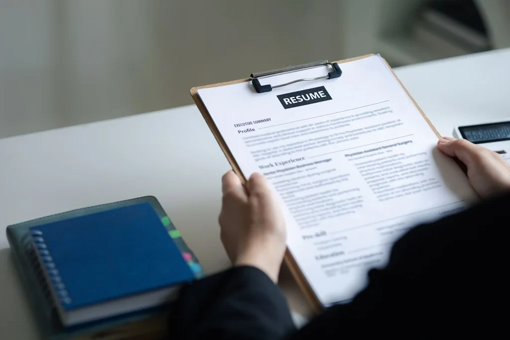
> I'm about to grab the blue notebook cover at (x=103, y=326). How wide is it?
a) 6.3 centimetres
b) 67.2 centimetres
c) 30.6 centimetres
d) 13.9 centimetres
d)
> Tell me the width of the white paper in the real world.
a) 21.9 centimetres
b) 13.6 centimetres
c) 35.2 centimetres
d) 8.4 centimetres
a)
> Confirm or deny: the wooden clipboard at (x=236, y=168) is wider than 47 centimetres.
a) No
b) Yes
a)
> Q: distance between the wooden clipboard at (x=236, y=168) and the spiral binding at (x=48, y=267)?
a) 23.1 centimetres
b) 12.6 centimetres
c) 42.4 centimetres
d) 6.9 centimetres
a)
